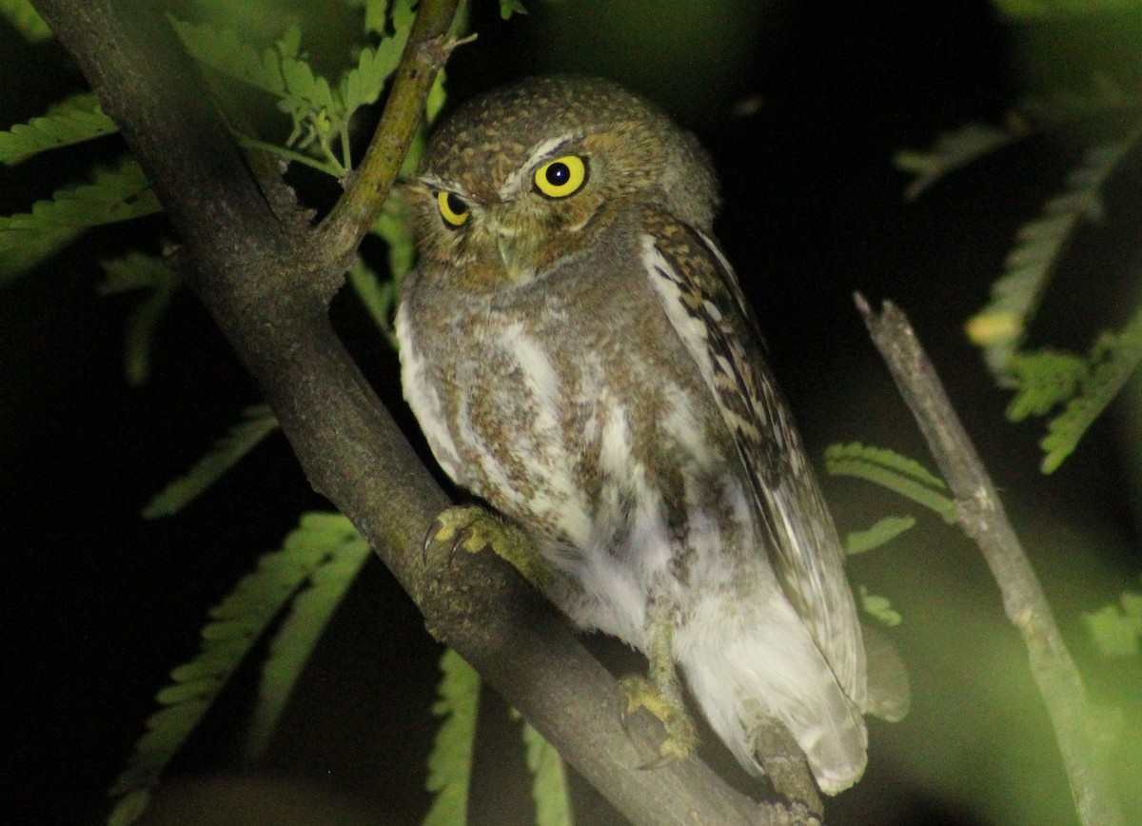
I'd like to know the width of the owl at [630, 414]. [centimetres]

approximately 5.9 centimetres

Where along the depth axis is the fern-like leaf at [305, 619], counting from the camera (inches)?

approximately 10.7 inches

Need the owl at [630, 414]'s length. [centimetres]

approximately 14.1 centimetres

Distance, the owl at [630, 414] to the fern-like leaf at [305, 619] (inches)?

approximately 2.6 inches

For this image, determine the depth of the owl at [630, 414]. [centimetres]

approximately 28.6 centimetres

